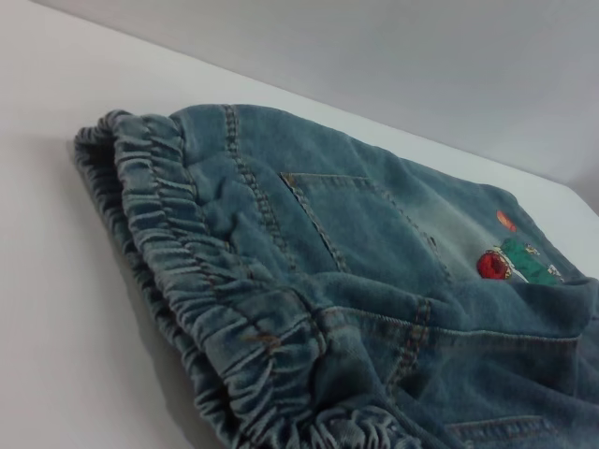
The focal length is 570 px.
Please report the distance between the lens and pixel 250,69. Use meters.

That's 0.492 m.

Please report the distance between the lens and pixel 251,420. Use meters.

That's 0.248 m.

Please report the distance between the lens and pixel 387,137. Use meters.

That's 0.598 m.

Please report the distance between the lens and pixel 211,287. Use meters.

That's 0.281 m.

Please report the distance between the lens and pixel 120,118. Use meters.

That's 0.319 m.

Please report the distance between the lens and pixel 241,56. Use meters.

That's 0.475 m.

